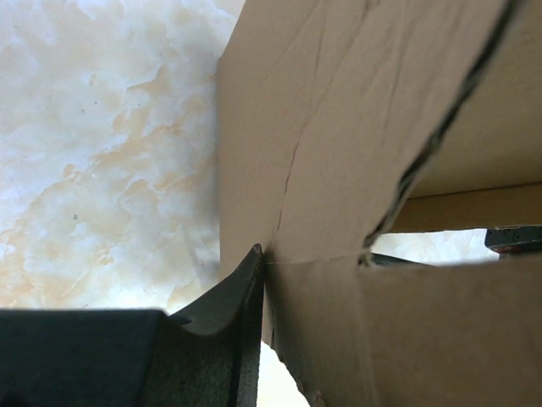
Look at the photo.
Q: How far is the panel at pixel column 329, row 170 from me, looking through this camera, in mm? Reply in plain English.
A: The z-distance from the camera to the panel at pixel column 329, row 170 is 108 millimeters.
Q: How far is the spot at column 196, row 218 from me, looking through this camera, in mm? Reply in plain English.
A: The z-distance from the camera to the spot at column 196, row 218 is 234 millimeters.
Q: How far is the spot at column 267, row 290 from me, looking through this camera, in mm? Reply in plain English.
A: The z-distance from the camera to the spot at column 267, row 290 is 144 millimeters.
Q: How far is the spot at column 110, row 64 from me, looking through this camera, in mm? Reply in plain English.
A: The z-distance from the camera to the spot at column 110, row 64 is 212 millimeters.
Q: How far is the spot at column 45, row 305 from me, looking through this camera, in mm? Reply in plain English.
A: The z-distance from the camera to the spot at column 45, row 305 is 200 millimeters.
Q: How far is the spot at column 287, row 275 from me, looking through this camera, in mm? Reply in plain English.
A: The z-distance from the camera to the spot at column 287, row 275 is 125 millimeters.
